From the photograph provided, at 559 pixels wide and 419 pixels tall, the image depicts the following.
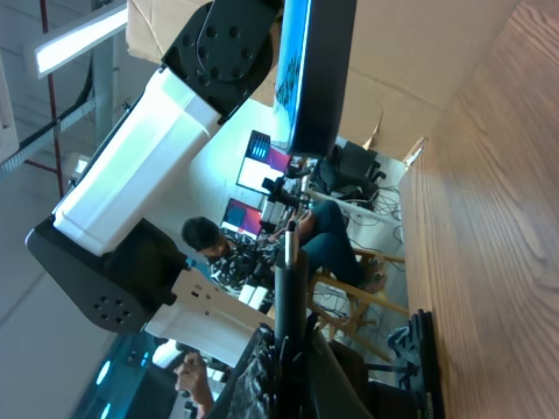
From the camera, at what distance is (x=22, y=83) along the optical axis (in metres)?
3.23

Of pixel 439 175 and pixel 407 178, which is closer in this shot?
pixel 439 175

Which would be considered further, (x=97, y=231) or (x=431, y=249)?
(x=431, y=249)

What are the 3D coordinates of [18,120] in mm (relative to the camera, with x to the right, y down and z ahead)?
(-2244, -767, 3341)

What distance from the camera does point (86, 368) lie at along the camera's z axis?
173.19 inches

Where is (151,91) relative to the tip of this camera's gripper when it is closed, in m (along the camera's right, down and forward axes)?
(-0.091, -0.115, 0.166)

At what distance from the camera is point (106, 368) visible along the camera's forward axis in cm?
457.1

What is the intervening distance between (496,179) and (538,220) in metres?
0.12

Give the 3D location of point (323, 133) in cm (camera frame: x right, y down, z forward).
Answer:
(0.7, -1.3, 6.4)

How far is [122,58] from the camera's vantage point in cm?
375.5

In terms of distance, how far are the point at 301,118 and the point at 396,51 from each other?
2.374 ft

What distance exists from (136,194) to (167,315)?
0.13 m

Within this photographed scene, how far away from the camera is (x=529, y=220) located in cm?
40.9

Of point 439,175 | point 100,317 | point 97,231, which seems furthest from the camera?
point 439,175

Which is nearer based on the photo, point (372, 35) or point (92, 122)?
point (372, 35)

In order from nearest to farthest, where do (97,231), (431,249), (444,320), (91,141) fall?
(97,231) → (444,320) → (431,249) → (91,141)

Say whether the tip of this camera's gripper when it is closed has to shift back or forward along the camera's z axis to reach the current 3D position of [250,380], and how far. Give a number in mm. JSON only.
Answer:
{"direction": "back", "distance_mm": 31}

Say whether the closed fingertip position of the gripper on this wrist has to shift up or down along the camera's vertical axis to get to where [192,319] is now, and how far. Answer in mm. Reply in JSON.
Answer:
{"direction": "down", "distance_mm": 72}

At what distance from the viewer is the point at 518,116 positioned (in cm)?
49.8

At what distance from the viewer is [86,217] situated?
12.40 inches

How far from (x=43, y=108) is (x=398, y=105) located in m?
3.72

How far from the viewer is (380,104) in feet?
2.48

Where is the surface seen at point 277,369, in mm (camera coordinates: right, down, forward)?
(0, 31, 73)

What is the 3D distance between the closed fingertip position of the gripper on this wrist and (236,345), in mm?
311

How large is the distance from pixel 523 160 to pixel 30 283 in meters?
4.76

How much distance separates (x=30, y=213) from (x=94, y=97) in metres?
1.32

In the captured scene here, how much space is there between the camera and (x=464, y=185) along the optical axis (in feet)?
1.88
